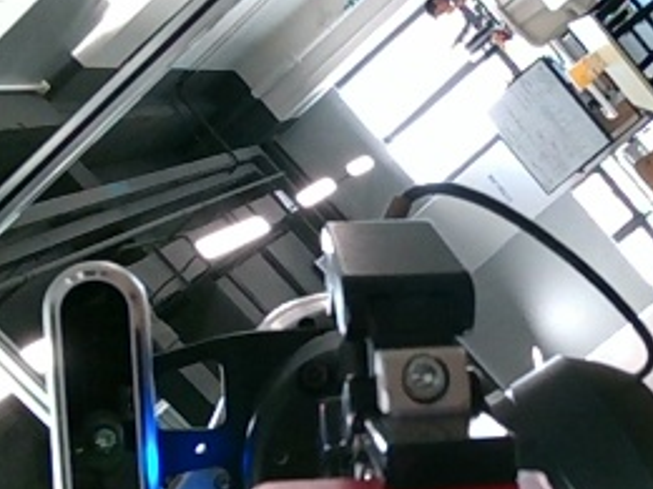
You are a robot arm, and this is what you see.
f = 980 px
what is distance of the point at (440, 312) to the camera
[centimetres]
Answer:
17.4 cm.
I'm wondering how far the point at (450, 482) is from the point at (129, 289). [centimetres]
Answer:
12.6 cm.
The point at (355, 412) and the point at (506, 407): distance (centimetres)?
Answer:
16.2 cm.
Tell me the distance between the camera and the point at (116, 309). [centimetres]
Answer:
25.4 cm.
